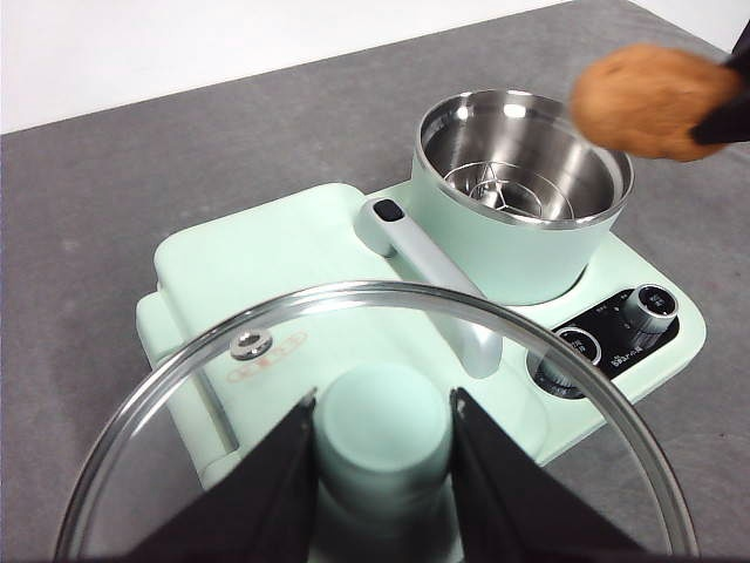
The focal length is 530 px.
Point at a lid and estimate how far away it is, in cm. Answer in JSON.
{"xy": [321, 428], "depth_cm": 10.8}
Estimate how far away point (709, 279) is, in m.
0.518
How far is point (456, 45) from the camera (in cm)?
78.1
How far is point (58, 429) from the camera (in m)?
0.368
